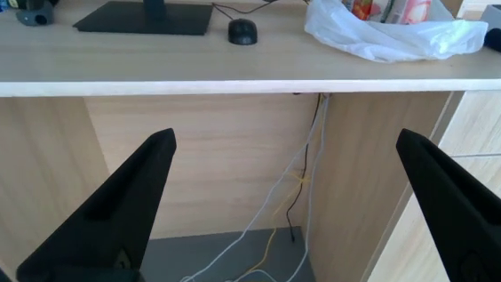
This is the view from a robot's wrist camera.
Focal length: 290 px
* **the mouse/the bag farther from lens:** The mouse
* **width across the mouse:** 47 mm
